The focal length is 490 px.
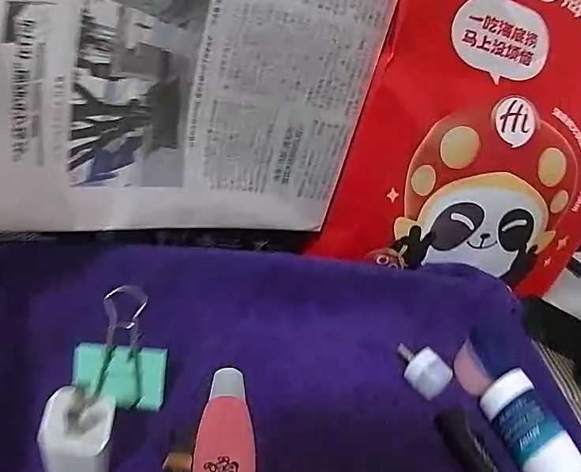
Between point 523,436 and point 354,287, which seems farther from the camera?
point 354,287

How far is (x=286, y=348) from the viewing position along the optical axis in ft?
0.863

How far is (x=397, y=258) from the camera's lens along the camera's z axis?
32.3 cm

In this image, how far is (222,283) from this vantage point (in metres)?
0.264

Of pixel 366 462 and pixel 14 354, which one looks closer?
pixel 14 354

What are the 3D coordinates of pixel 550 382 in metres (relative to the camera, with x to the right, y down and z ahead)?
(0.171, 0.081, 0.271)

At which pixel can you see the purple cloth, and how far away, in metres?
[305,315], 0.283 metres

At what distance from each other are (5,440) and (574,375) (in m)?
0.413

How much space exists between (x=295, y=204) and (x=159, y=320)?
0.105m

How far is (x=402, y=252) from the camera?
12.65 inches

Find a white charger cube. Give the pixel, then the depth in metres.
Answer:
(75, 438), 0.152 metres

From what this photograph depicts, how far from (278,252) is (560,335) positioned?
0.877 ft

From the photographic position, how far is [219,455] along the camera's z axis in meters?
0.111

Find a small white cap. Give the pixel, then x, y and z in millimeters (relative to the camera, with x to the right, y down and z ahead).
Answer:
(426, 372), at (79, 73, 260)

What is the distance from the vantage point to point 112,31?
21.0cm

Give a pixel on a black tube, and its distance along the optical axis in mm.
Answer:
(481, 470), 220 mm

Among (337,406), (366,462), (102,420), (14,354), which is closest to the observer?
(102,420)

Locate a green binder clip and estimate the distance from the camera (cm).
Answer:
[121,375], 20.0 cm

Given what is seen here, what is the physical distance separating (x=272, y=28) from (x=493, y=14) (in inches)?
5.02

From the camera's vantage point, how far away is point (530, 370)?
0.283m

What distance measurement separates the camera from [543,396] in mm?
265

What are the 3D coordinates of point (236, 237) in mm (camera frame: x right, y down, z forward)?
(-32, 1, 286)
